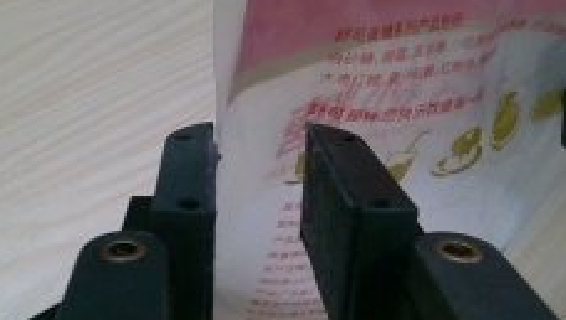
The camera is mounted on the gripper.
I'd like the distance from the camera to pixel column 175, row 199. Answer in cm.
8.4 cm
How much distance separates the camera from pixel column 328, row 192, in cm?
9.4 cm
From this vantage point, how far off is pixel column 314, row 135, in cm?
10.9 cm
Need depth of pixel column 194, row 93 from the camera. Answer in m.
0.300 m
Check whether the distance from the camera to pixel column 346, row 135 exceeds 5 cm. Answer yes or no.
yes
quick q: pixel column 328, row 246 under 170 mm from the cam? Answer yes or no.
yes
